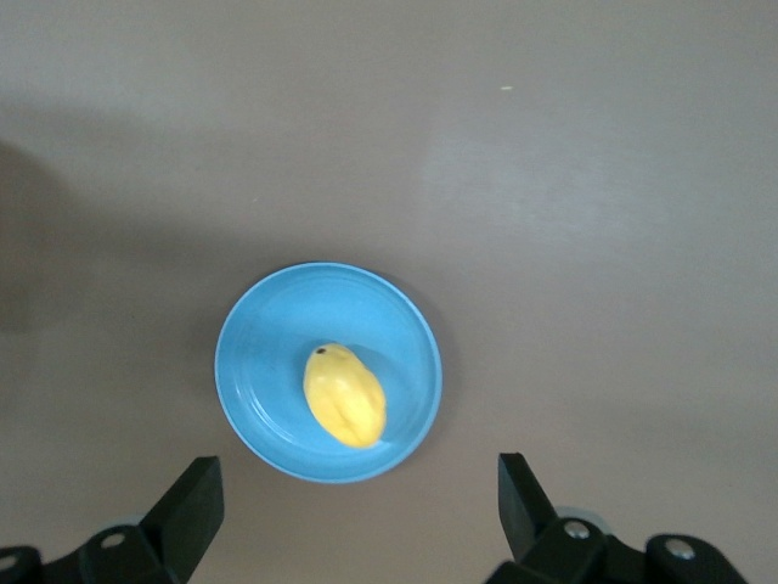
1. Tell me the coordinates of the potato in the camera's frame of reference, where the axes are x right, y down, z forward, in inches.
(-1.4, 3.2, 14.6)
